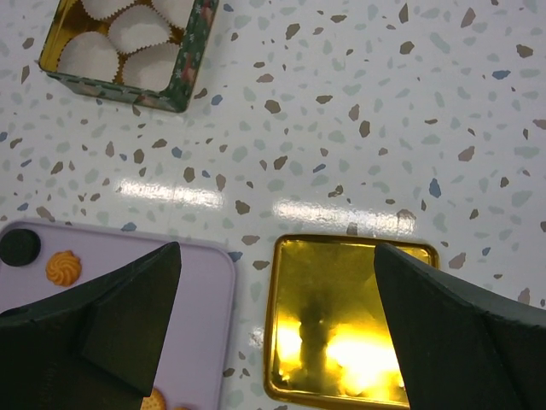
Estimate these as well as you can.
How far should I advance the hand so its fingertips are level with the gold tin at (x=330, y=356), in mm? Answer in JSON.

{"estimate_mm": 26}

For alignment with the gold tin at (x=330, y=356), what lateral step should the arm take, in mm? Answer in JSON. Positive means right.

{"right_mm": 55}

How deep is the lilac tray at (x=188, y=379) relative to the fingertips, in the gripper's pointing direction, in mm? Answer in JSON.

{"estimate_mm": 10}

